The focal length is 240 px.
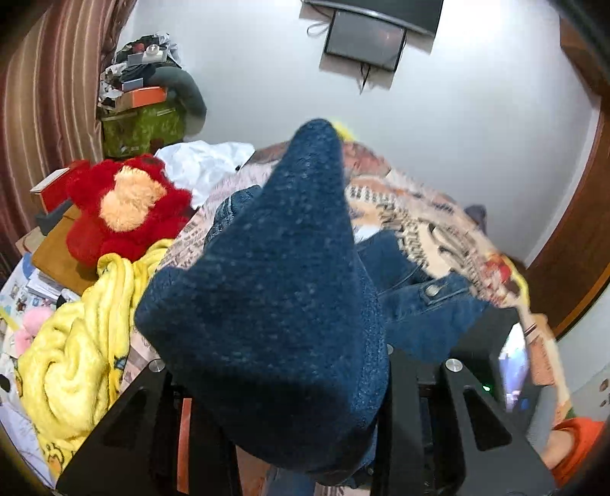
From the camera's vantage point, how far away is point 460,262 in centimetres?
36.5

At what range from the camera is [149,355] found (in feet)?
0.64

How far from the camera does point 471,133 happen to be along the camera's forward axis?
109.3 cm

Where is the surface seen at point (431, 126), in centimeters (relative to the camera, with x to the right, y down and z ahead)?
(76.5, -72.7, 114.8)

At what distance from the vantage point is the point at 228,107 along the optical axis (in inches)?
50.03

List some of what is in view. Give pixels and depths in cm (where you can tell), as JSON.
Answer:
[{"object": "wall screen", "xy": [366, 42]}, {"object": "red plush toy", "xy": [122, 205], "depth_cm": 32.8}, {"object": "yellow blanket", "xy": [76, 351]}, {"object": "wooden door", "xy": [572, 247]}]

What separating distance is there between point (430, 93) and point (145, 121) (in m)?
1.64

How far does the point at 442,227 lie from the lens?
439 mm

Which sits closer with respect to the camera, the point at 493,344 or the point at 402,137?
the point at 493,344

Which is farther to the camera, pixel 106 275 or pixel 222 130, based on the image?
pixel 222 130

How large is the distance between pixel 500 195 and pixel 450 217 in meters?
1.28

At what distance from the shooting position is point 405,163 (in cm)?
133.6

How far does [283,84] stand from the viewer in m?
1.15

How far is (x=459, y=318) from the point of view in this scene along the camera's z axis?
173 mm

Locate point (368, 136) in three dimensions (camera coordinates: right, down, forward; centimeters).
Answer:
(37.8, -66.4, 128.2)

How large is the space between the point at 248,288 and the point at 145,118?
4.691ft

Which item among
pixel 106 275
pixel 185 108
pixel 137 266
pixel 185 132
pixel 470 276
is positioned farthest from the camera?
pixel 185 132

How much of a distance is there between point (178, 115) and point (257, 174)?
121.6cm
